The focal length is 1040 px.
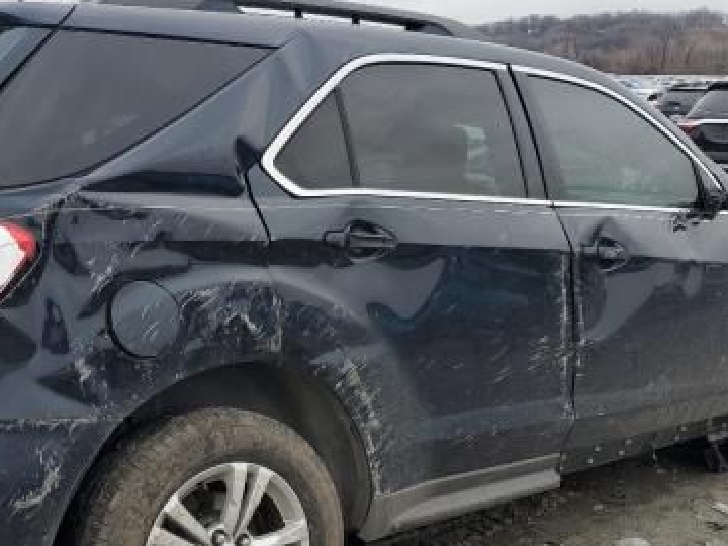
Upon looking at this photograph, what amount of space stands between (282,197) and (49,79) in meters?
0.63

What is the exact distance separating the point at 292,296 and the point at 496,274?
74 centimetres

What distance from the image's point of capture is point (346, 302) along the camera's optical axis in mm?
2685

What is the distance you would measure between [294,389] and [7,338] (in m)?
0.83

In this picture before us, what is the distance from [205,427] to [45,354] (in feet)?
1.44

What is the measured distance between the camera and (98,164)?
2388 millimetres

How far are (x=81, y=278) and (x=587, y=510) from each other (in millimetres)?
2486

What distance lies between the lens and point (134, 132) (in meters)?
2.48

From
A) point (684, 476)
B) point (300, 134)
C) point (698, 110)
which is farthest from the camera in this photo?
point (698, 110)

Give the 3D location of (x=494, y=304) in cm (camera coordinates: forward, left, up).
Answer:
(304, -38, -9)

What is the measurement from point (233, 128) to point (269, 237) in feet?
0.98

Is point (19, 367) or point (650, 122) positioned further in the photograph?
point (650, 122)

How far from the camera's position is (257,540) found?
2578mm

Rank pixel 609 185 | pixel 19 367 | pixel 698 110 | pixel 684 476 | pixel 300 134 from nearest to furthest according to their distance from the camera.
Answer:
pixel 19 367 → pixel 300 134 → pixel 609 185 → pixel 684 476 → pixel 698 110

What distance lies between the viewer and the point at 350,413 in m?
2.75

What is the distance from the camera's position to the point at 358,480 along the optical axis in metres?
2.86

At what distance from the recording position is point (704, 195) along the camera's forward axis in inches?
156

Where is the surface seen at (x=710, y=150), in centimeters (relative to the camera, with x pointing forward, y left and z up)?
(1224, -398, 140)

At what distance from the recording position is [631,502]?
4.13 meters

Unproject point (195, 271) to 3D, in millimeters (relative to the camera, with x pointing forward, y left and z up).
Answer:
(2417, 396, 2)

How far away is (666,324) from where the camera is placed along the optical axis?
3.64 metres

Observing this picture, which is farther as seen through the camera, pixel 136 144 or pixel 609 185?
pixel 609 185

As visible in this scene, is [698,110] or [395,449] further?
[698,110]
